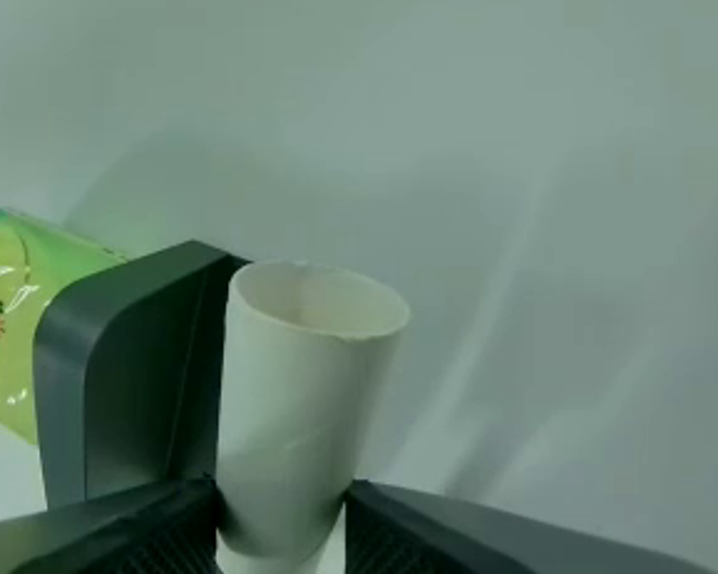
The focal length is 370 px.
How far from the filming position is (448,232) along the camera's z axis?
0.161m

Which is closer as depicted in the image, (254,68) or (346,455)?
(346,455)

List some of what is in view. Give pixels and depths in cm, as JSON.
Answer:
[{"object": "empty white cardboard tube", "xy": [299, 413], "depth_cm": 7.6}]

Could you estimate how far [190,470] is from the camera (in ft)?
0.673

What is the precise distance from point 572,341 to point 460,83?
0.126 m

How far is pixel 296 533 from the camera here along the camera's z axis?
0.305ft

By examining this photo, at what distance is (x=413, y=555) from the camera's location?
0.227 feet

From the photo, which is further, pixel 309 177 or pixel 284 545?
pixel 309 177

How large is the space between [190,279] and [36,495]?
31.8cm

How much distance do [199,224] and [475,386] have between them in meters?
0.154

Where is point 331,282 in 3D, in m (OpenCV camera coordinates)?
(-0.007, -0.001, 0.097)

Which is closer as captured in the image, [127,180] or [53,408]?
[53,408]

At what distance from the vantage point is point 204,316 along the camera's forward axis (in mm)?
175

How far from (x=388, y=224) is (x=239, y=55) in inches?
3.85

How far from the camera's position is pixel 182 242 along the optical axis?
164 mm

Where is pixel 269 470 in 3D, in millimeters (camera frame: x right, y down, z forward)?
(-20, 44, 81)

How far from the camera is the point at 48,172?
0.154m

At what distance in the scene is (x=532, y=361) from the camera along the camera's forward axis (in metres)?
0.177
